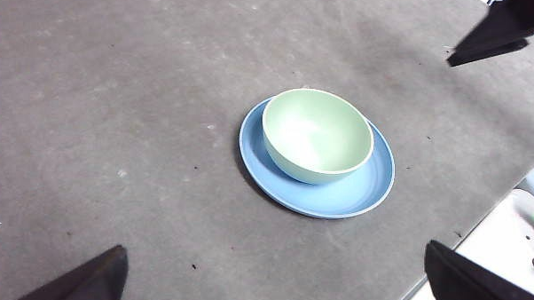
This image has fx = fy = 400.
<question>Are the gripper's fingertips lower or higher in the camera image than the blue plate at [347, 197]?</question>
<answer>Lower</answer>
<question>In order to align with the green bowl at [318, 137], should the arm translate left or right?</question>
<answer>right</answer>
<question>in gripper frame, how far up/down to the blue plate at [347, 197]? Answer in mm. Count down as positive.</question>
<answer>146</answer>
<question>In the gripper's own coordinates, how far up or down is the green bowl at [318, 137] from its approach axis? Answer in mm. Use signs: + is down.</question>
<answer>94</answer>
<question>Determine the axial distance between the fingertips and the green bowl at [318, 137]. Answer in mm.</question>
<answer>417</answer>
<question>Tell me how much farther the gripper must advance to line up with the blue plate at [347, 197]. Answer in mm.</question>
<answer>336</answer>
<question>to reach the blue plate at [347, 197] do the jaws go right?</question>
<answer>Yes</answer>
